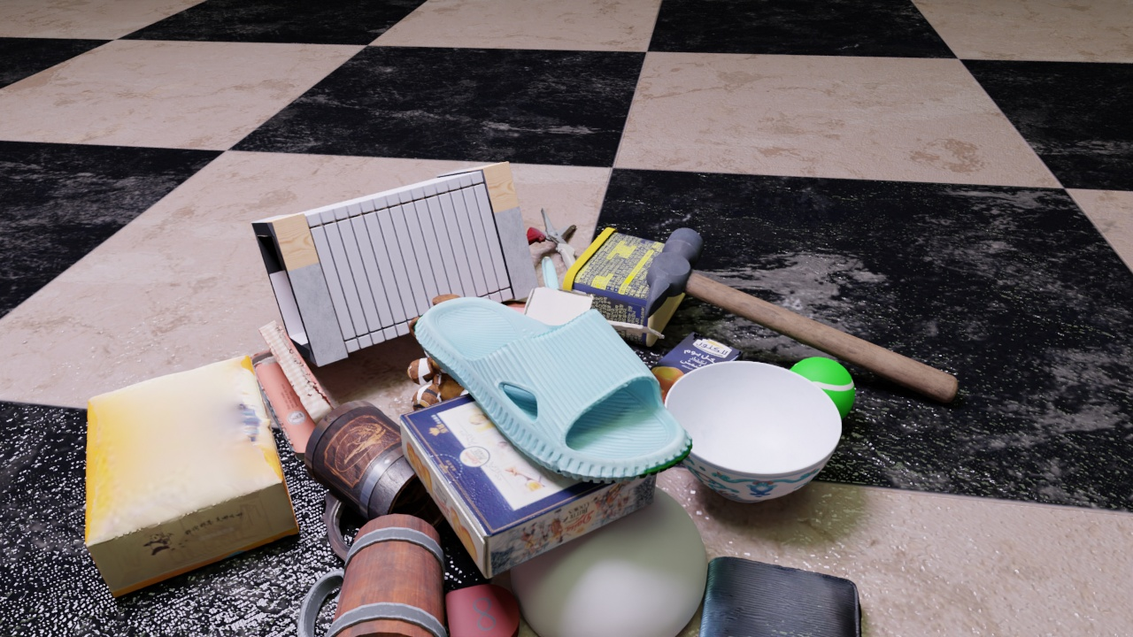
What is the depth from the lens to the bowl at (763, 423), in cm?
69.6
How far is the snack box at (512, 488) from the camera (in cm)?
61.2
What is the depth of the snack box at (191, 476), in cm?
69.7
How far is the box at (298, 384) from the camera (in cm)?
80.2
